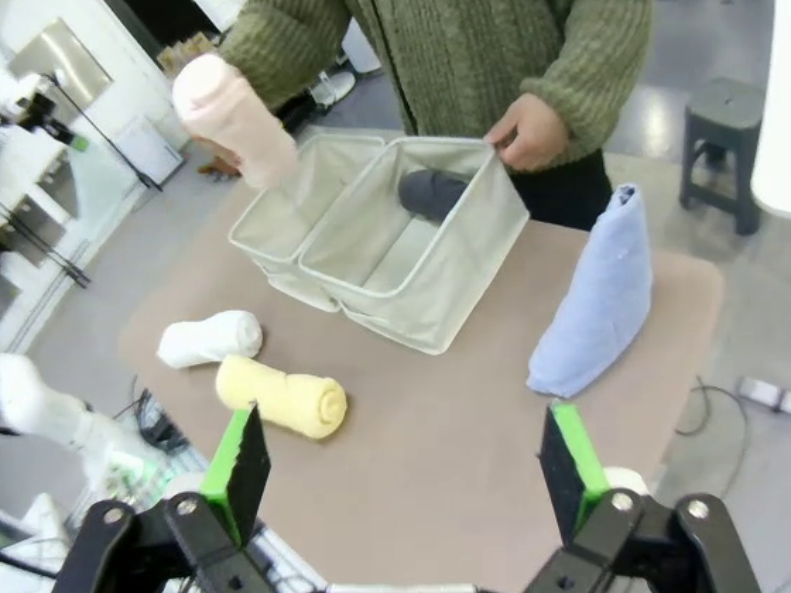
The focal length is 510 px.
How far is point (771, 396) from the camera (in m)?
1.14
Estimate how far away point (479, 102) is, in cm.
72.2
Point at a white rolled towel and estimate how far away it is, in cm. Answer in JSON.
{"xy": [208, 338], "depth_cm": 85.5}
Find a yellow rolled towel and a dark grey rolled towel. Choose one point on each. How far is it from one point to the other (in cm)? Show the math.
Yellow rolled towel: at (280, 398), depth ≈ 69.9 cm
Dark grey rolled towel: at (431, 189), depth ≈ 80.7 cm
Gap in the image plane ≈ 38.0 cm
Depth gap = 80.7 − 69.9 = 10.8 cm
Distance = √(gap in the image plane² + depth gap²) = √(38.0² + 10.8²) = 39.5 cm
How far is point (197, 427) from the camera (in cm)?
84.1
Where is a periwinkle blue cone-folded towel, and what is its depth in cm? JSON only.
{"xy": [592, 298], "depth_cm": 52.5}
